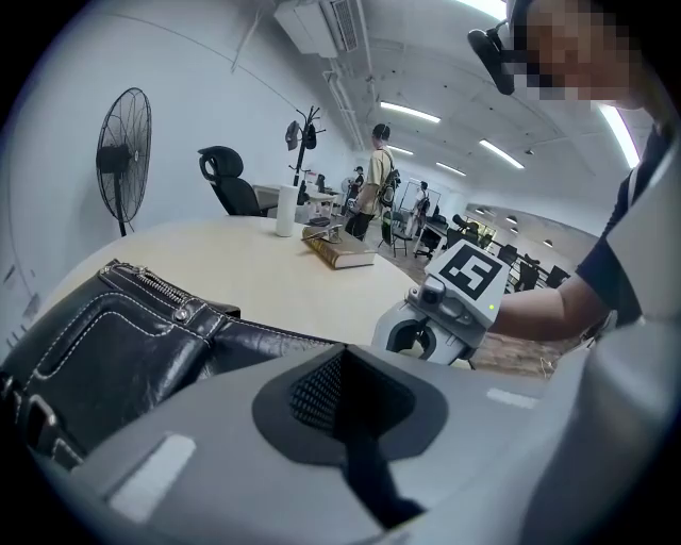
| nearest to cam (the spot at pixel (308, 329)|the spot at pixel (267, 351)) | the spot at pixel (267, 351) |
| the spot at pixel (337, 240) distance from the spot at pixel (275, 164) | 248.9 cm |
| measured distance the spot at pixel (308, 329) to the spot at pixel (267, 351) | 16.0 cm |
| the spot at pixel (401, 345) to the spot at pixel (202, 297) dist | 33.5 cm |
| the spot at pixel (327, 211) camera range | 300.2 cm |
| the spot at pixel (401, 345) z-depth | 18.6 cm |
